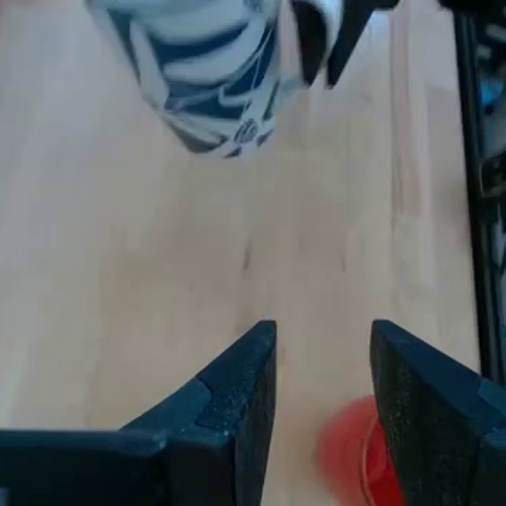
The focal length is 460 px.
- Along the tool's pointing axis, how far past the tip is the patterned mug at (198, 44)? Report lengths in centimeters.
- About 10.8cm along the axis.
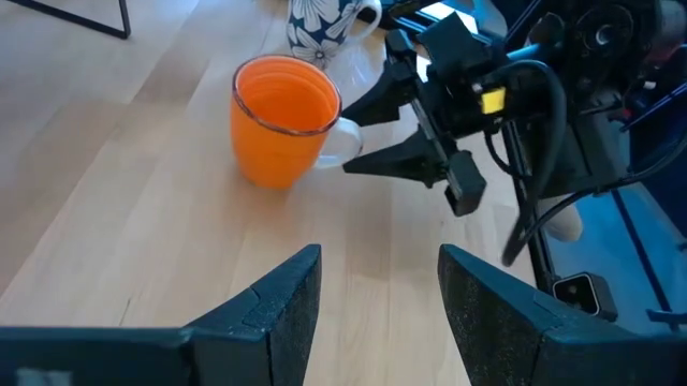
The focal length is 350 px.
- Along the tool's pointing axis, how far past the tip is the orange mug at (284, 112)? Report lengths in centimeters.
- About 23.1cm along the axis.
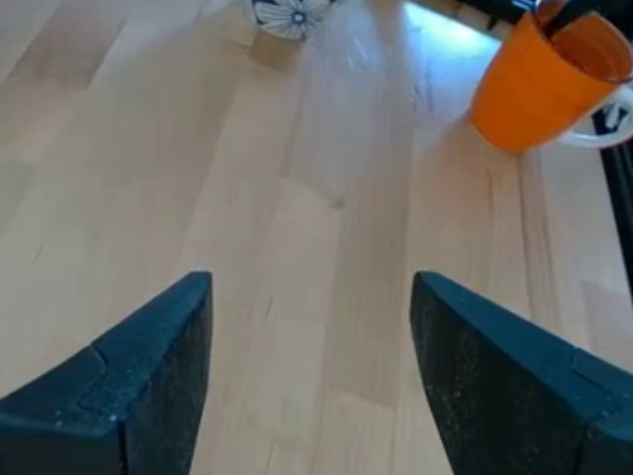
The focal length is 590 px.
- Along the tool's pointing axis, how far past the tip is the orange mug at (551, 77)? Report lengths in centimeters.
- About 33.5cm along the axis.
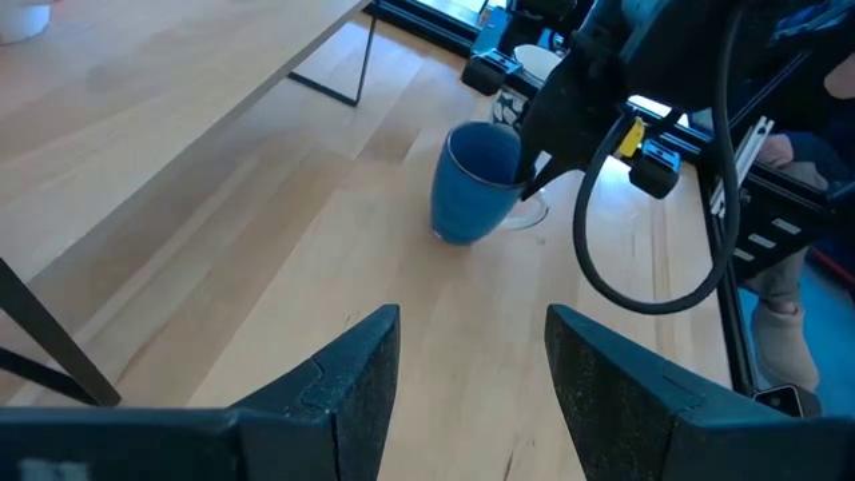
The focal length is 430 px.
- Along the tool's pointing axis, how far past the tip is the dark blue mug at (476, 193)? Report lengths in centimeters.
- About 28.2cm along the axis.
